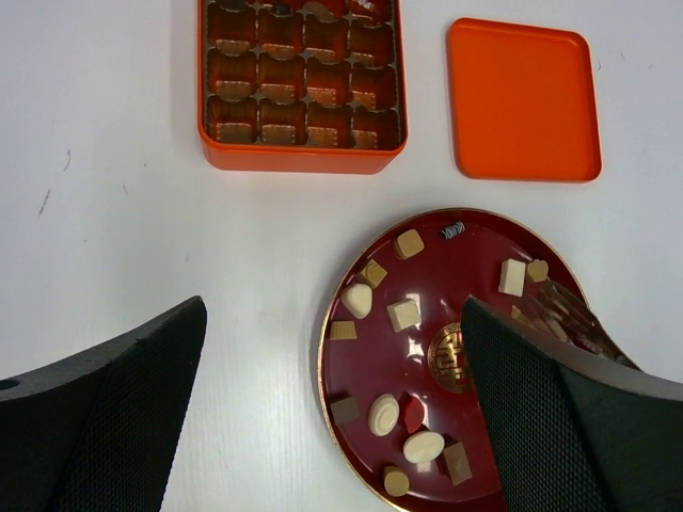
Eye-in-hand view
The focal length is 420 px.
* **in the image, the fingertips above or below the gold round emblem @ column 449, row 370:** Above.
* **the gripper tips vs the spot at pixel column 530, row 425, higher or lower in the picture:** Higher.
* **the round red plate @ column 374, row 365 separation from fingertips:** 26.9 cm.
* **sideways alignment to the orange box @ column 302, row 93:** Left by 3.3 cm.
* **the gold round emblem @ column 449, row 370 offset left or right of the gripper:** Right by 11.2 cm.
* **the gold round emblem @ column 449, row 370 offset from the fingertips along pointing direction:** 9.9 cm.
